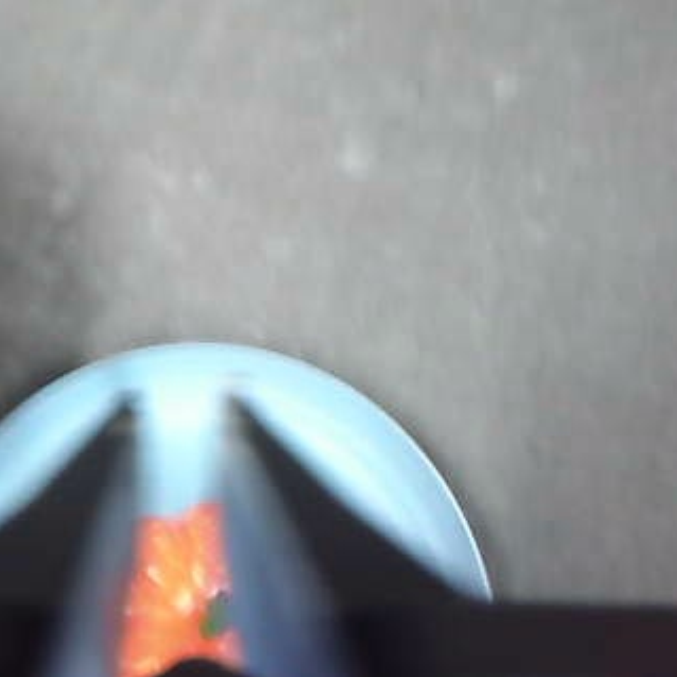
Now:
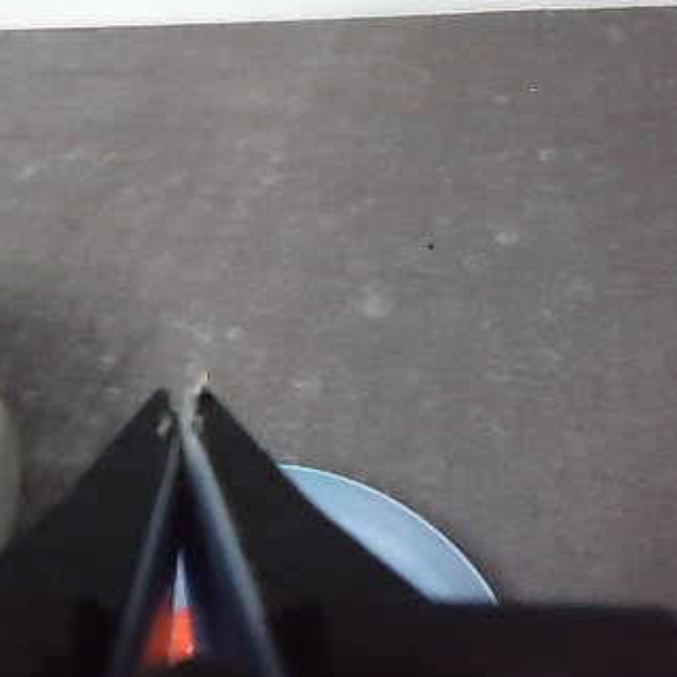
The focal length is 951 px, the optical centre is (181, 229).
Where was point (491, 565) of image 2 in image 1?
[457, 467]
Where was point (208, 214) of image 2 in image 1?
[176, 25]
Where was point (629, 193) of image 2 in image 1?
[642, 43]
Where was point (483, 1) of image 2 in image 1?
out of view
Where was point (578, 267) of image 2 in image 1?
[578, 129]
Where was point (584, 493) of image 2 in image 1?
[556, 392]
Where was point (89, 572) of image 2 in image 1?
on the gripper
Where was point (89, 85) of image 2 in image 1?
out of view
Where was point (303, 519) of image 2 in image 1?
on the gripper
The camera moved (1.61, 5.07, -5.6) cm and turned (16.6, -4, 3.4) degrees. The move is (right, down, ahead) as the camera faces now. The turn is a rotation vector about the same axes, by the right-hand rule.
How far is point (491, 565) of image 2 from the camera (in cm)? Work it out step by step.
Match in image 1: (457, 467)
Lens distortion: small
With the camera's turn undone = (457, 467) rotated by (-16.6, 4, -3.4) degrees = (596, 781)
Parallax in y = 781 - 565 = 216 px
Pixels from centre = 781 - 229 = 552 px
Depth = (focal length * move down - pixels from centre * move ahead) / parallax = (951 * 5.07 - 552 * (-5.6)) / 216 = (4821.57 - (-3091.2)) / 216 = 7912.77 / 216 = 36.6 cm
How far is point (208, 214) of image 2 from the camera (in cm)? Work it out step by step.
Match in image 1: (176, 25)
Lens distortion: small
With the camera's turn undone = (176, 25) rotated by (-16.6, 4, -3.4) degrees = (239, 302)
Parallax in y = 302 - 214 = 88 px
Pixels from centre = 302 - 229 = 73 px
Depth = (focal length * move down - pixels from centre * move ahead) / parallax = (951 * 5.07 - 73 * (-5.6)) / 88 = (4821.57 - (-408.8)) / 88 = 5230.37 / 88 = 59.4 cm
